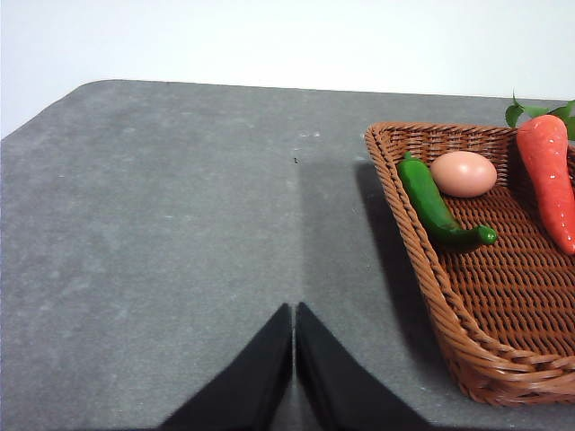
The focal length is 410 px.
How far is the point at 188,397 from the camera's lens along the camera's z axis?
0.730 ft

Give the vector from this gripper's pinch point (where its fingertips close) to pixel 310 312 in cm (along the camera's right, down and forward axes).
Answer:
(0.3, -0.3, -1.0)

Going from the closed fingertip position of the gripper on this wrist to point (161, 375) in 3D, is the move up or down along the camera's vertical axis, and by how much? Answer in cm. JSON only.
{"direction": "down", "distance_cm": 6.1}

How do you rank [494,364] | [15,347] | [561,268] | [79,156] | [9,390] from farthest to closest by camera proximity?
[79,156]
[561,268]
[15,347]
[9,390]
[494,364]

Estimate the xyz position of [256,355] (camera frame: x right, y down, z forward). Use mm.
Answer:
(-8, 30, 89)

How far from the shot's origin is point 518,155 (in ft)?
1.336

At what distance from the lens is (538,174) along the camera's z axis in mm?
357

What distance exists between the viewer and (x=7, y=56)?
2.164 feet

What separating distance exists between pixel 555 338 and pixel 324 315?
0.143 m

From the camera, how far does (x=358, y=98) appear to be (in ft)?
2.214

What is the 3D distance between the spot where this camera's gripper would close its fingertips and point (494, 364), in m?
0.106

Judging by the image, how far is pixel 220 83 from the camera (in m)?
0.700

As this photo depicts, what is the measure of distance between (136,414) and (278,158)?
0.318 m

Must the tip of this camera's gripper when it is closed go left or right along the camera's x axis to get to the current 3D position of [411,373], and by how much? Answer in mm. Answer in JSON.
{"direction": "right", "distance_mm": 68}

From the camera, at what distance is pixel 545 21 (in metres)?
0.657

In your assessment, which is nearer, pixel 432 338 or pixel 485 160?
pixel 432 338

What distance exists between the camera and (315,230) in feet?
1.175

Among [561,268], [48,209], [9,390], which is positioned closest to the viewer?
[9,390]

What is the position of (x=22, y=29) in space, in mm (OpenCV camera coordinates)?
(-427, -295, 640)

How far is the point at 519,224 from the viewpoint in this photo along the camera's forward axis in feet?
1.175

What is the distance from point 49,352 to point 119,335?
0.038m

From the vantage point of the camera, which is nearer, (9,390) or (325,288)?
(9,390)

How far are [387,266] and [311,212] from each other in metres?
0.094

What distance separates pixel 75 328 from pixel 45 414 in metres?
0.058

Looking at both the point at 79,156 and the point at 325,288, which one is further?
the point at 79,156

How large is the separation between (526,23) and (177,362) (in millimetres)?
726

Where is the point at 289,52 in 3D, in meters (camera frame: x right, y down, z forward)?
(-0.007, -0.270, 0.675)
